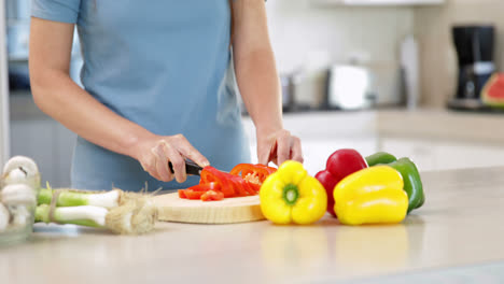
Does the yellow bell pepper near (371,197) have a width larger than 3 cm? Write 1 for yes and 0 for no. 1
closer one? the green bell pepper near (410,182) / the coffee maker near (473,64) green bell pepper
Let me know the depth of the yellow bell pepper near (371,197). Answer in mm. 1460
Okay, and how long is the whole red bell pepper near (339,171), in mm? 96
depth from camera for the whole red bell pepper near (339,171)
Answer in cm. 153.4
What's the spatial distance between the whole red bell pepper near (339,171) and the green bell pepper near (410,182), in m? 0.101
